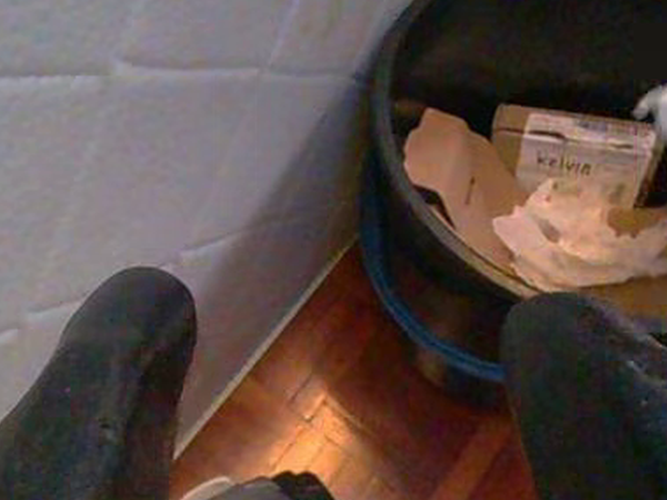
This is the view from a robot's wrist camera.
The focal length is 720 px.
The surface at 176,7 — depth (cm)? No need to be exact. The depth is 25 cm.
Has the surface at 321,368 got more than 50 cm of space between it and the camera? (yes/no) yes
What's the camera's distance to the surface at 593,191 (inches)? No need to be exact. It's roughly 24 in from the lens.
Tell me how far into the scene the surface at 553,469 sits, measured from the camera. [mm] Roughly 87 mm.
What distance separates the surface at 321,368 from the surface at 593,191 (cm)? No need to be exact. Looks like 29 cm.
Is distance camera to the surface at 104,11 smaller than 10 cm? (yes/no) no
